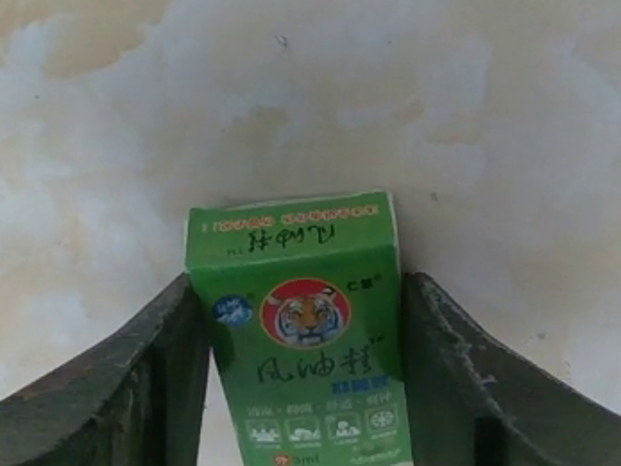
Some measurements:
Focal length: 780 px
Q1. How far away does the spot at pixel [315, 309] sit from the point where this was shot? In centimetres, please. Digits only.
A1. 13.3

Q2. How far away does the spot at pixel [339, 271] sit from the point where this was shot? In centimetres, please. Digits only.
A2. 12.9

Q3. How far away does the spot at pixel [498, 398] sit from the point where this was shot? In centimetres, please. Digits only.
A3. 8.8

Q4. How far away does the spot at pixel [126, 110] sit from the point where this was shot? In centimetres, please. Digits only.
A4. 12.9

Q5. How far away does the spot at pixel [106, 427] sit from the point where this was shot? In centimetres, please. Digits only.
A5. 8.0

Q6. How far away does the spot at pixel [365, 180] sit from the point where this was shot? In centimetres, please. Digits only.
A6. 13.6

